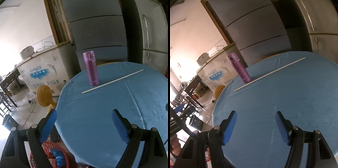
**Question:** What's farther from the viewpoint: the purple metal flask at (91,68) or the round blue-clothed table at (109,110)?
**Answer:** purple metal flask

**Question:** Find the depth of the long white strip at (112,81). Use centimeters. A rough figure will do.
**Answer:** 51

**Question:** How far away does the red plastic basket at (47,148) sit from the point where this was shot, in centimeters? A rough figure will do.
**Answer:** 31

